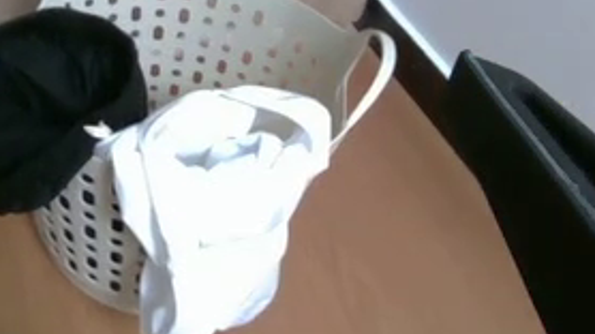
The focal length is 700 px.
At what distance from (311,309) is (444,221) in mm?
285

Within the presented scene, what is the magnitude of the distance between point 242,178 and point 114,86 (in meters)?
0.176

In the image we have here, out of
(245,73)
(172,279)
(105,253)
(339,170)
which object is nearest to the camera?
(172,279)

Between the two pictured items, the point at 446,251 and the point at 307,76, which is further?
the point at 446,251

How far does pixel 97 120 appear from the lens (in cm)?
63.0

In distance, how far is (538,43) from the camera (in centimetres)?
108.7

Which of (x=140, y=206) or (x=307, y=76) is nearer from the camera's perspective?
(x=140, y=206)

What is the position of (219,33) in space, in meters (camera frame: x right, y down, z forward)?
(-0.111, -0.189, 0.977)

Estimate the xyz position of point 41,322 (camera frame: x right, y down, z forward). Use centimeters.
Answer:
(-33.3, 20.6, 88.2)

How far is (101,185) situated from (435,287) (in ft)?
1.851

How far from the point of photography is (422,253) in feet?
3.635

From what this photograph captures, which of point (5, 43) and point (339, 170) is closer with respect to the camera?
point (5, 43)

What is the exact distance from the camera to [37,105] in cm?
69.0

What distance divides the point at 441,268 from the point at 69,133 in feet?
2.125

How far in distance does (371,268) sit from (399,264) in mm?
45

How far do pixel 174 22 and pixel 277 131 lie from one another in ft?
1.172

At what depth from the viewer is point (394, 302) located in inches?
40.81

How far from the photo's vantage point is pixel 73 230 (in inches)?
31.01

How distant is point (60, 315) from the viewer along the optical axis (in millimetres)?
894

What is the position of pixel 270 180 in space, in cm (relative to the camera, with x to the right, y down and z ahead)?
(-2.7, 1.3, 65.5)

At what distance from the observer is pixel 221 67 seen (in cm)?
101.3

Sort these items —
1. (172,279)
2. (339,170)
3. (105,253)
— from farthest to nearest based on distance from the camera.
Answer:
(339,170)
(105,253)
(172,279)

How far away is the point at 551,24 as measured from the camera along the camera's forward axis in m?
1.060
